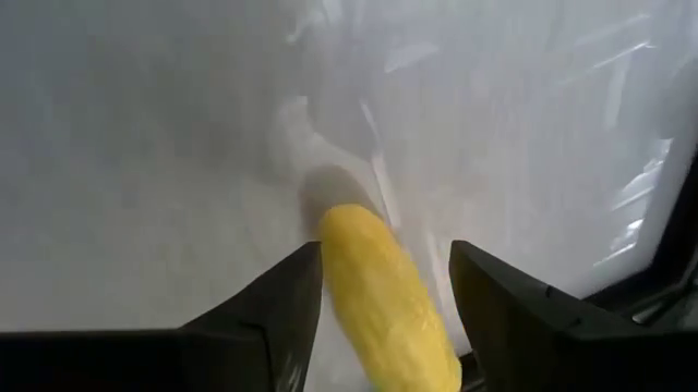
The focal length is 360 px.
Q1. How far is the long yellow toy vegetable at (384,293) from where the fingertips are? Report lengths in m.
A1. 0.015

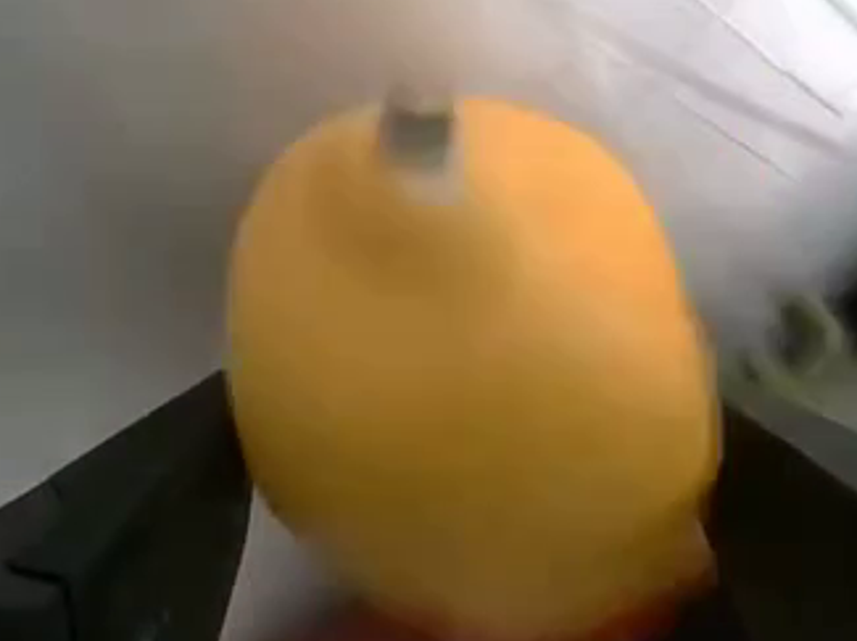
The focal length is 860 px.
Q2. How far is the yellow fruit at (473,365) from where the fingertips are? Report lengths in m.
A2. 0.033

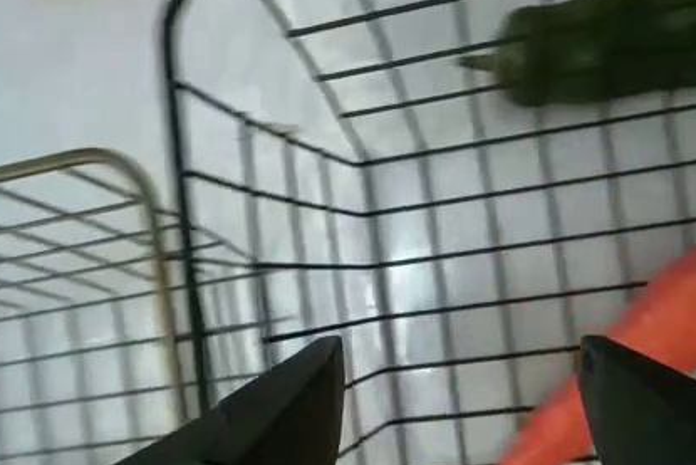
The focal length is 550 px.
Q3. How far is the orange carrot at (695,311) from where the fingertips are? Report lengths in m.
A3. 0.134

